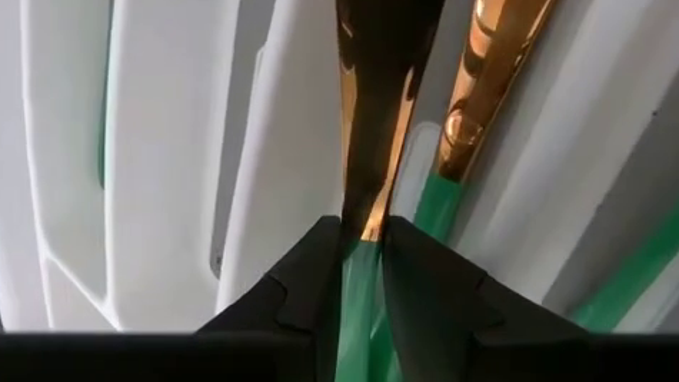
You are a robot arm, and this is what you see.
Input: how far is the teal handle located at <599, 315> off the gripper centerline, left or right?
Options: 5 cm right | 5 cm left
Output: 5 cm right
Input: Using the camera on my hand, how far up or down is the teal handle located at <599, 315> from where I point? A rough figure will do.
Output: 1 cm down.
